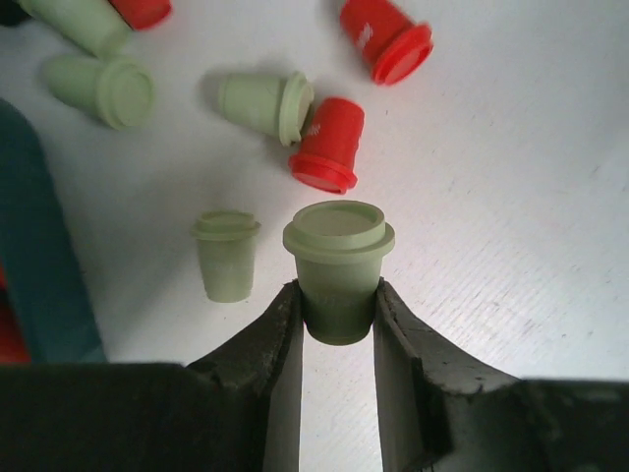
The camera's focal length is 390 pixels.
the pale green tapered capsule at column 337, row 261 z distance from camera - 112 mm
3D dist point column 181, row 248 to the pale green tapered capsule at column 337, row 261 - 131 mm
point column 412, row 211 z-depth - 217 mm
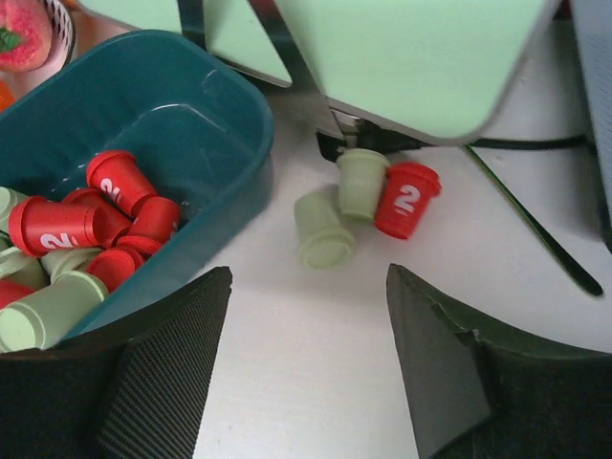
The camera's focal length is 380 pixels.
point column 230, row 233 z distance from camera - 244 mm
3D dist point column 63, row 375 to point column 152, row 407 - 33 mm
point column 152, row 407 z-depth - 80 mm
